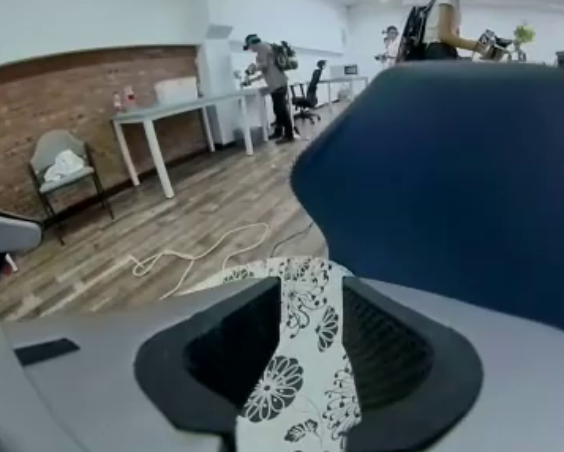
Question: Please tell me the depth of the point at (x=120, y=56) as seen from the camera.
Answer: 1.78 m

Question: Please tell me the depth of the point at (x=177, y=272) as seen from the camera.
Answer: 1.23 m

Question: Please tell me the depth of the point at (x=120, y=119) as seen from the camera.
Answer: 1.80 m

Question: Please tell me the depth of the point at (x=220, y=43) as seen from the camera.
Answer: 2.46 m

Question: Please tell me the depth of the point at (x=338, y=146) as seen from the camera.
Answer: 0.31 m

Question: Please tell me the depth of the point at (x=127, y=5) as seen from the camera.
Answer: 1.48 m

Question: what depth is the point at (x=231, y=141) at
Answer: 3.14 m

